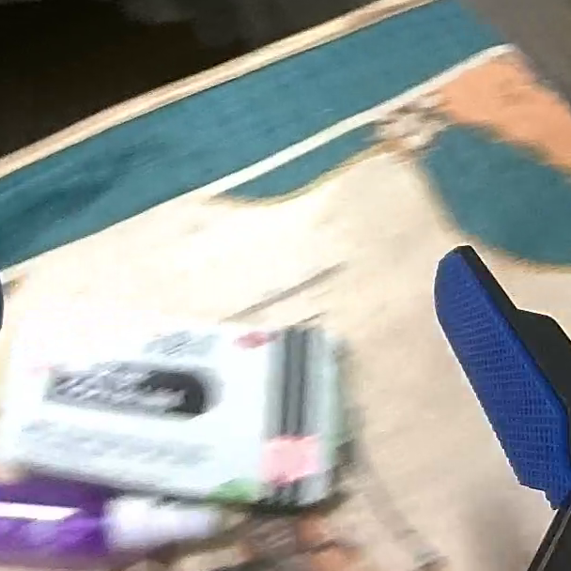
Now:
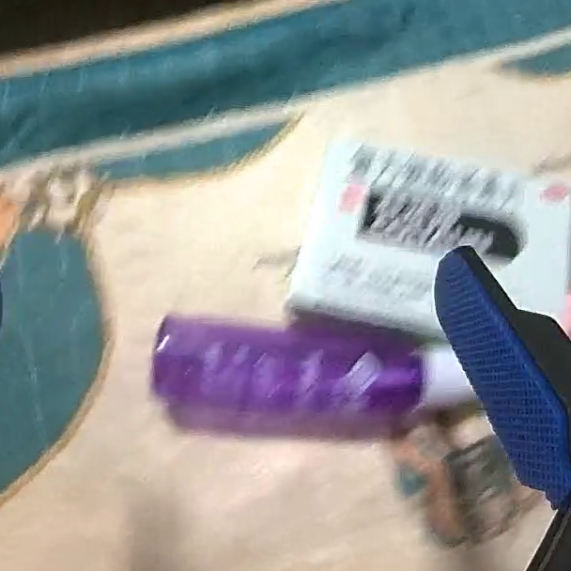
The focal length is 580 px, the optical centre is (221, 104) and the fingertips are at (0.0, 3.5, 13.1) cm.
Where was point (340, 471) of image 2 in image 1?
out of view
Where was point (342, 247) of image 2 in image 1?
[34, 410]
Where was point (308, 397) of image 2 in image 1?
[33, 536]
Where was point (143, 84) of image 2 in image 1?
out of view
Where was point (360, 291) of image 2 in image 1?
[51, 449]
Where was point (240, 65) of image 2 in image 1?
out of view
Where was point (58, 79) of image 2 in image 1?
out of view
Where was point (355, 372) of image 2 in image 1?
[68, 516]
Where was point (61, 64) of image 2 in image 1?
out of view
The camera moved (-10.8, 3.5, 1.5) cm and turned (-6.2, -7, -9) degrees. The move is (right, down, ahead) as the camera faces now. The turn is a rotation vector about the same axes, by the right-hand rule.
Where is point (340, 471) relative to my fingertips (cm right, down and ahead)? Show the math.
Same point in image 1: out of view, so can't triangulate
Estimated depth ≈ 17.1 cm
Right of the camera ≈ 4.2 cm
Down from the camera ≈ 12.9 cm
Offset = (right, down, depth) − fingertips = (4.2, 12.9, 17.1) − (0.0, 3.5, 13.1) = (4.2, 9.4, 4.0) cm
Between the fingers? no
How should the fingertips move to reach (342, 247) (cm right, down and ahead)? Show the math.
Same point in image 1: (34, 410)
Lens distortion: too large to triangulate
Estimated depth ≈ 20.1 cm
Right of the camera ≈ 4.3 cm
Down from the camera ≈ 5.1 cm
Offset = (right, down, depth) − fingertips = (4.3, 5.1, 20.1) − (0.0, 3.5, 13.1) = (4.3, 1.6, 7.0) cm
Between the fingers? no
